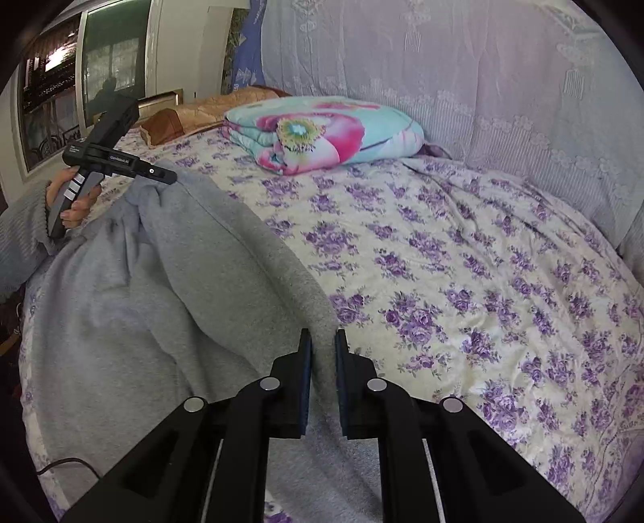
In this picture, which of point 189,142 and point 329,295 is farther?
point 189,142

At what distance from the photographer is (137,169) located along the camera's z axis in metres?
0.221

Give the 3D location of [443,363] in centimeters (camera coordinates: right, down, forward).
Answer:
(12.8, 9.4, 23.0)

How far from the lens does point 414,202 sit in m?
0.461

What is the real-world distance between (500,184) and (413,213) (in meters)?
0.215

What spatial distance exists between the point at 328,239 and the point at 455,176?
1.141 feet

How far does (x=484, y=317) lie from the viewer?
0.919 feet

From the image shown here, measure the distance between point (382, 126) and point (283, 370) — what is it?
570mm

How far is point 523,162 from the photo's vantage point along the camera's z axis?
36.7 cm

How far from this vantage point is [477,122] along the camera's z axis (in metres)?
0.428

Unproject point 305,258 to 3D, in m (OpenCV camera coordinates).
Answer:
(-0.023, -0.020, 0.315)

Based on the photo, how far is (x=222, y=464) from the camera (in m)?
0.042

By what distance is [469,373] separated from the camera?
22.2 centimetres

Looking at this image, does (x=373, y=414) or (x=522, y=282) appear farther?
(x=522, y=282)

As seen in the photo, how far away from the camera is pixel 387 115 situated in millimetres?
514

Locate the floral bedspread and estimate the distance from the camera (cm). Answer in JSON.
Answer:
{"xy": [463, 281], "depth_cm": 32.5}

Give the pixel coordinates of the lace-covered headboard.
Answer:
(463,80)

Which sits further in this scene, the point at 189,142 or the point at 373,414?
the point at 189,142

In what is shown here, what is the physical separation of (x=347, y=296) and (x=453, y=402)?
0.218 metres
